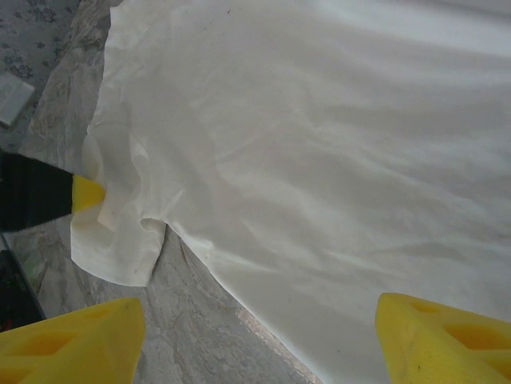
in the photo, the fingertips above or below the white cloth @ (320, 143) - below
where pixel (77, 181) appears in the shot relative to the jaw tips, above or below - above
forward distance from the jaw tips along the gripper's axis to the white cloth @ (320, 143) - 13.6 centimetres
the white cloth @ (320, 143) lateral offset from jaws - 4.3 centimetres to the right
